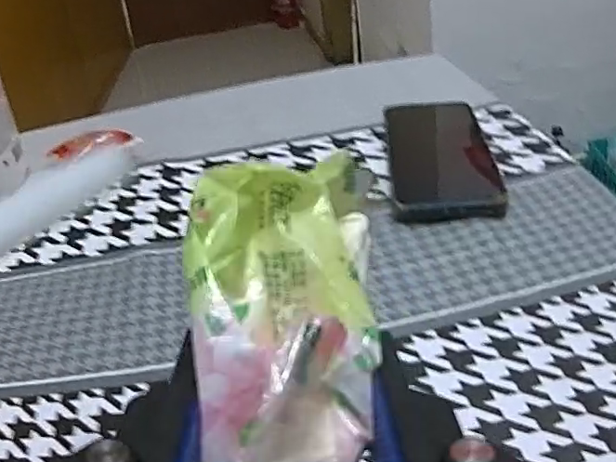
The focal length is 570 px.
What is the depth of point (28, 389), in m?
0.27
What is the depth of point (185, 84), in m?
3.01
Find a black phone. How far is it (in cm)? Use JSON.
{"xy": [443, 173], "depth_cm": 38.5}
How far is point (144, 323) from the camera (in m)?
0.31
